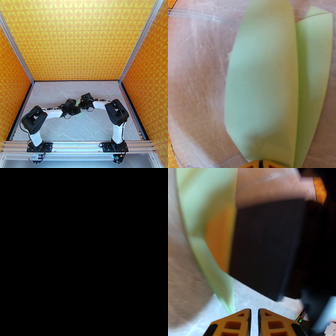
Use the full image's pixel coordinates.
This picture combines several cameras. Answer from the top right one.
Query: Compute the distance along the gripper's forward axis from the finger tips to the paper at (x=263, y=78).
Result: 2.2 centimeters
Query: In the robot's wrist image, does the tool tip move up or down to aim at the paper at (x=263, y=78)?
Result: up
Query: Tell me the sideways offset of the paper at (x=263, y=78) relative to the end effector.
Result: 0.1 centimeters to the right
